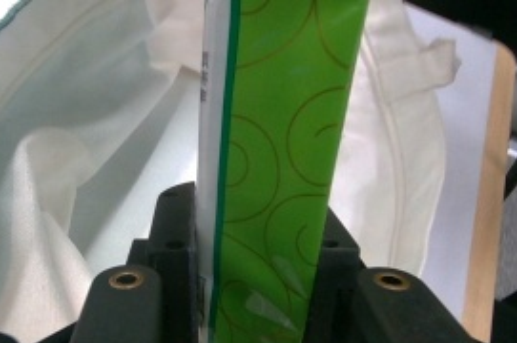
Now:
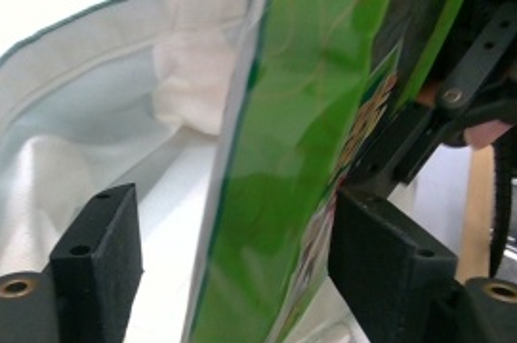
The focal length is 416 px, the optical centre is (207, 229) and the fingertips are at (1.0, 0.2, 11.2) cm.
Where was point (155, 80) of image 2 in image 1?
[149, 25]
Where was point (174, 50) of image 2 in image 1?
out of view
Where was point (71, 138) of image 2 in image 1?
[65, 123]
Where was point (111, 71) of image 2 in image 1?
[99, 27]
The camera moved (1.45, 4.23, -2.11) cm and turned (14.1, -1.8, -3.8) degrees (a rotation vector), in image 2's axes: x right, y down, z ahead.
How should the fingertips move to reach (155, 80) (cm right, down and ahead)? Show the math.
Same point in image 1: (149, 25)
Lens distortion: small
Corrected for the turn = (149, 25) rotated by (-14.1, 1.8, 3.8) degrees = (176, 138)
Disparity in y = 138 - 80 = 58 px
Pixels from centre = 138 - 229 = -91 px
Depth = (focal length * move down - pixels from centre * move ahead) / disparity = (416 * 4.23 - (-91) * (-2.11)) / 58 = (1759.68 - 192.01) / 58 = 1567.67 / 58 = 27.0 cm
Right of the camera = (x - centre x) * depth / focal length = (155 - 207) * 27.0 / 416 = -3.4 cm
Down from the camera = (y - centre y) * depth / focal length = (80 - 229) * 27.0 / 416 = -9.7 cm
Offset = (right, down, depth) - fingertips = (-3.4, -9.7, 27.0) - (1.0, 0.2, 11.2) = (-4.4, -9.9, 15.8) cm
Would closing now pinch that exact spot? no
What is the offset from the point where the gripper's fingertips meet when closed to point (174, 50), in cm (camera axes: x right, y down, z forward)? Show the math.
Same point in image 1: out of view, so can't triangulate
Estimated depth ≈ 26.6 cm
Right of the camera = (x - centre x) * depth / focal length = (174 - 207) * 26.6 / 416 = -2.1 cm
Down from the camera = (y - centre y) * depth / focal length = (50 - 229) * 26.6 / 416 = -11.4 cm
Offset = (right, down, depth) - fingertips = (-2.1, -11.4, 26.6) - (1.0, 0.2, 11.2) = (-3.1, -11.6, 15.4) cm
Would closing now pinch that exact spot? no
